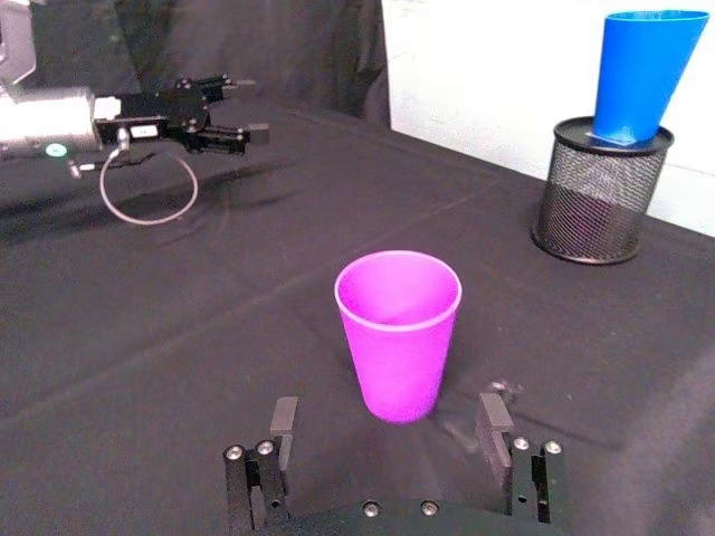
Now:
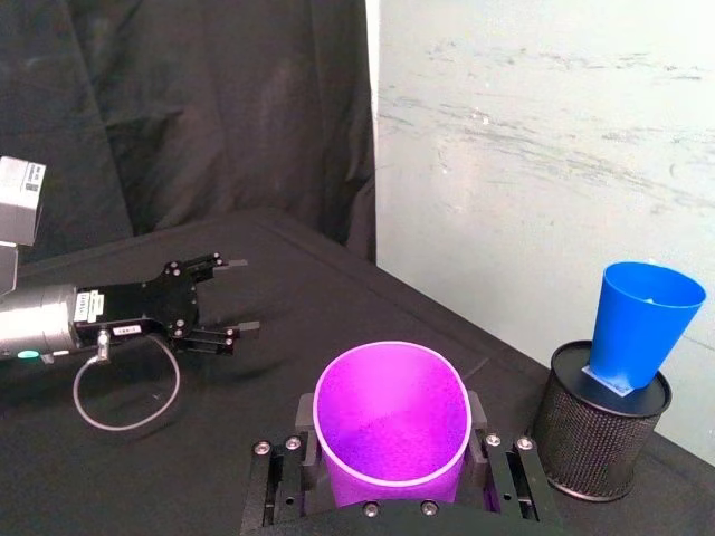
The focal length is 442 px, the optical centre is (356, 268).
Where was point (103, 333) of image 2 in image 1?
[122, 130]
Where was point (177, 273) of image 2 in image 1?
[188, 86]
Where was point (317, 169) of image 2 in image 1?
[328, 56]
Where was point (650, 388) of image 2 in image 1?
[653, 140]
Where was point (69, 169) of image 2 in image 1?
[82, 47]
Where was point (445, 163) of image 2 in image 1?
[457, 37]
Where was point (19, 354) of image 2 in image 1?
[48, 149]
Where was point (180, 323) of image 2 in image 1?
[192, 121]
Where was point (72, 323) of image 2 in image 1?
[93, 120]
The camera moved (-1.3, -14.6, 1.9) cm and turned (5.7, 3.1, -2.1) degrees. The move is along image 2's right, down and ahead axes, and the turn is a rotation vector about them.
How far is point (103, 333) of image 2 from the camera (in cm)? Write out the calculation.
Same point in image 1: (122, 130)
Lens distortion: small
Corrected for the turn = (122, 130) rotated by (-5.7, -3.1, 2.1) degrees = (102, 165)
Parallax in y = 165 − 333 = -168 px
Pixels from centre = 165 − 268 = -103 px
Depth = (focal length × move down − pixels from centre × move ahead) / parallax = (442 × (-14.6) − (-103) × 1.9) / (-168) = (-6453.2 − (-195.7)) / (-168) = -6257.5 / (-168) = 37.2 cm
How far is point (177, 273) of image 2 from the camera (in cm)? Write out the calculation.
Same point in image 1: (188, 86)
Lens distortion: small
Corrected for the turn = (188, 86) rotated by (-5.7, -3.1, 2.1) degrees = (173, 126)
Parallax in y = 126 − 273 = -147 px
Pixels from centre = 126 − 268 = -142 px
Depth = (focal length × move down − pixels from centre × move ahead) / parallax = (442 × (-14.6) − (-142) × 1.9) / (-147) = (-6453.2 − (-269.8)) / (-147) = -6183.4 / (-147) = 42.1 cm
